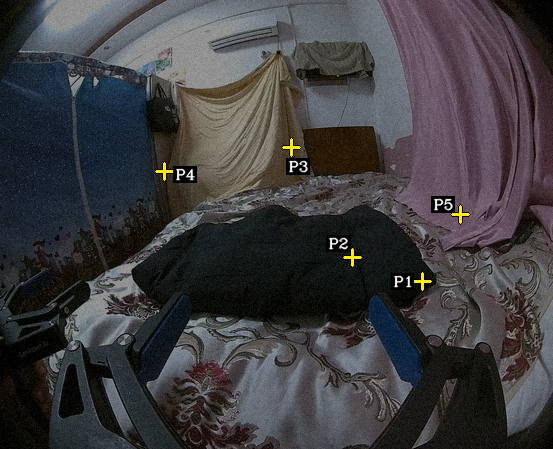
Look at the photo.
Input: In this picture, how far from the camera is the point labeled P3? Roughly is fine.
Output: About 188 cm
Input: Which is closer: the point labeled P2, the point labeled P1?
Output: The point labeled P1
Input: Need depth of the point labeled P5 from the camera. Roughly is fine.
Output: About 54 cm
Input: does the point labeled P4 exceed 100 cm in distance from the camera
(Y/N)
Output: Y
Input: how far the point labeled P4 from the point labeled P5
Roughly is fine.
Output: About 195 cm
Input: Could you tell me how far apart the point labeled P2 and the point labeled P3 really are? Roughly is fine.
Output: About 177 cm
